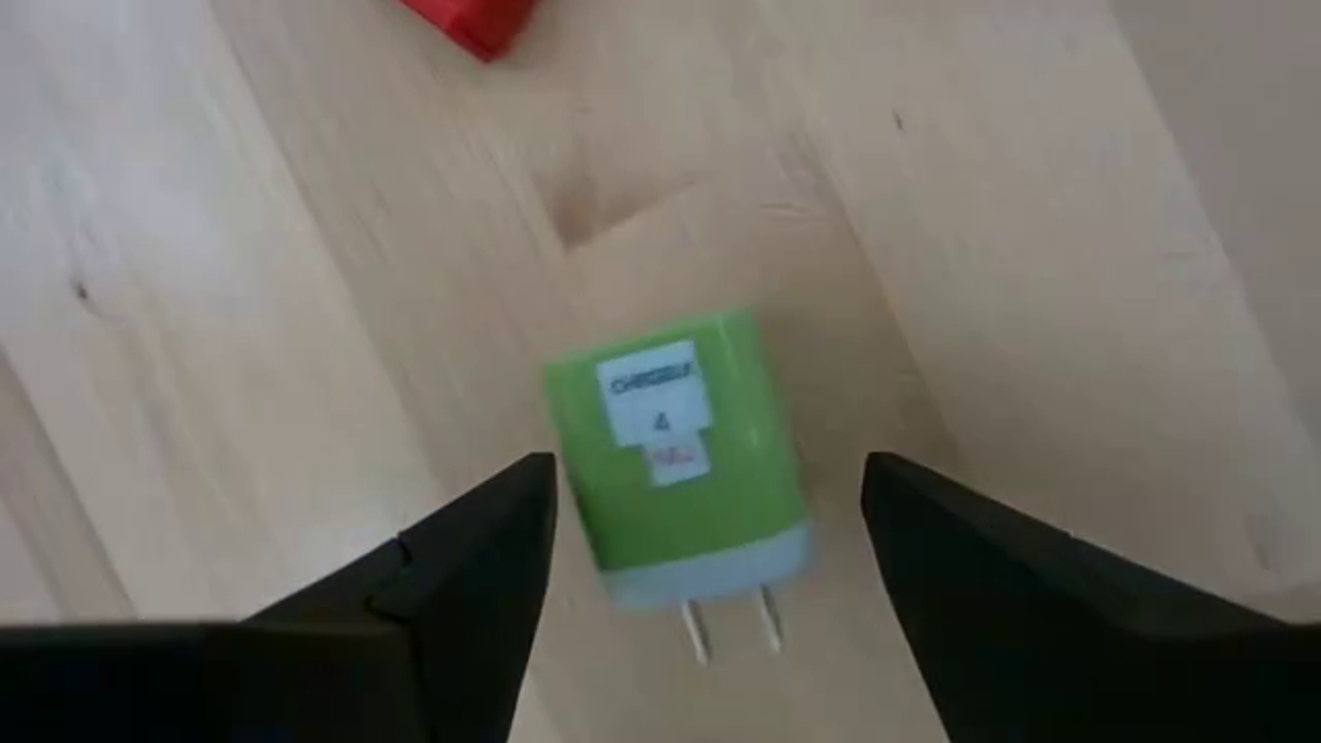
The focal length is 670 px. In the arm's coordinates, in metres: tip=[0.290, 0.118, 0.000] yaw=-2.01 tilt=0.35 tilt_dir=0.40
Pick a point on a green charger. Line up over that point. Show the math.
Green charger: pixel (675, 459)
Going straight down, the gripper lands at: (722, 479)
Gap right in the image: about -0.004 m
Gap up in the image: about 0.007 m
Image right, in the arm's axes = (cos(yaw), sin(yaw)) = (cos(-2.01), sin(-2.01)) = (-0.425, -0.905)
Image up, in the arm's axes = (-sin(yaw), cos(yaw)) = (0.905, -0.425)
Move = gap right * image right + gap up * image up = -0.004 * (-0.425, -0.905) + 0.007 * (0.905, -0.425) = (0.008, 0.001) m
Goal = tip + move = (0.290, 0.118) + (0.008, 0.001) = (0.298, 0.119) m
Distance to move = sqrt(0.008^2 + 0.001^2) = 0.008 m
Lined up before moving (within 0.02 m)? 0.008 < 0.02, so yes
